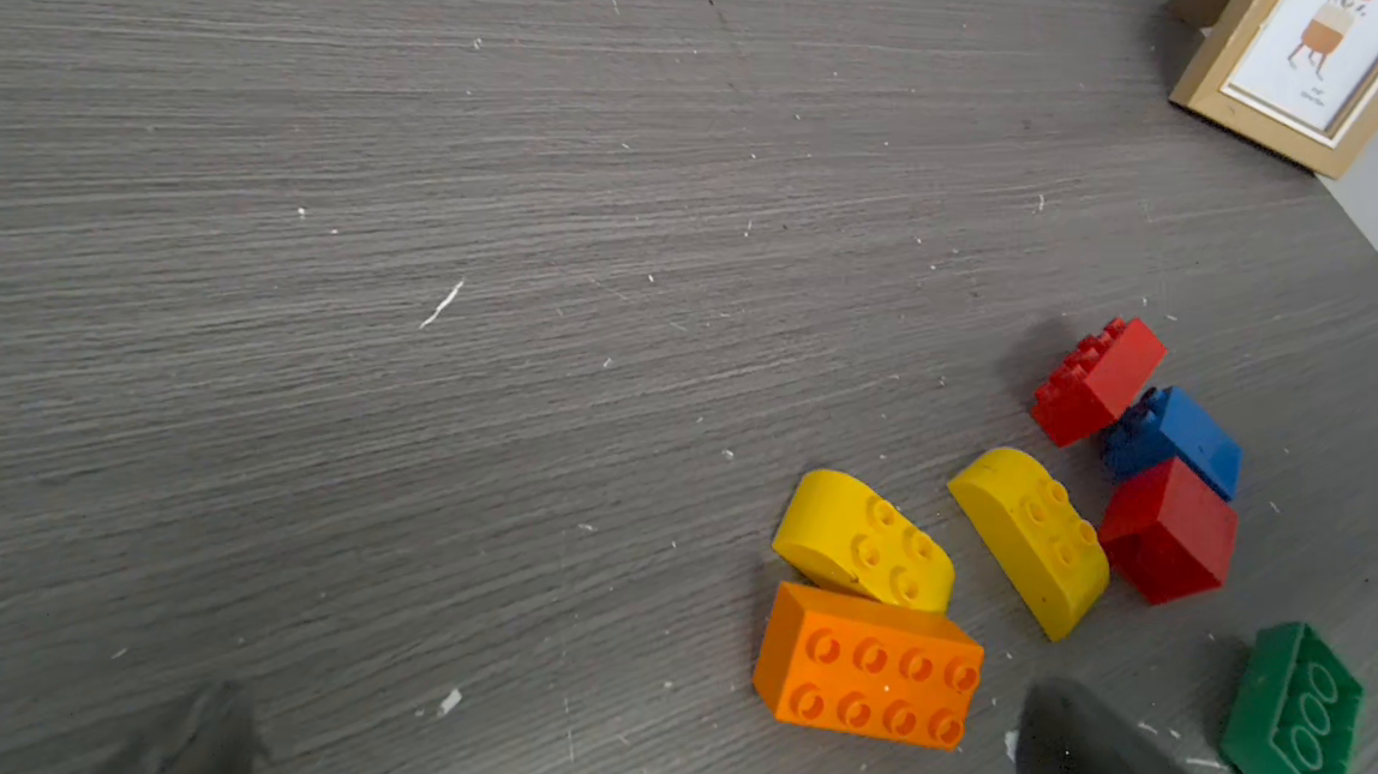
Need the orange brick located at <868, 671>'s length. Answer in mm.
around 65 mm
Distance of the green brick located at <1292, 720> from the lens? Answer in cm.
around 30 cm
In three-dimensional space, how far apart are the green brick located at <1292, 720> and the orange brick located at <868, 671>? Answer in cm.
around 20 cm
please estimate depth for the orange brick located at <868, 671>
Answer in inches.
around 9 in
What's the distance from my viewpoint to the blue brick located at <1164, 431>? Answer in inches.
around 13 in
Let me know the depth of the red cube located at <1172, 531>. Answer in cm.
around 31 cm
